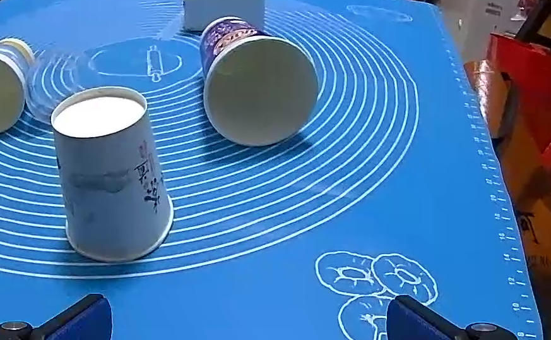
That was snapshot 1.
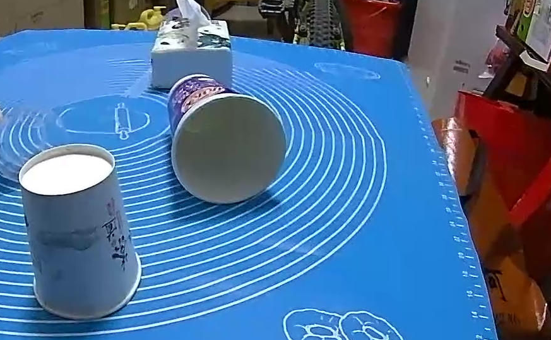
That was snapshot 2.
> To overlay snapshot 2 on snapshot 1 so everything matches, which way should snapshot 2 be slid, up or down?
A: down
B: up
B
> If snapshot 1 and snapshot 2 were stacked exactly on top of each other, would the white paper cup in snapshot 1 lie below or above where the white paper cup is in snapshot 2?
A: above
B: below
A
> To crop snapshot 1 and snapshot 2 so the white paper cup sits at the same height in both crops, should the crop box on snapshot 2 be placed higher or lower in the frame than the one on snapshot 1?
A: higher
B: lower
B
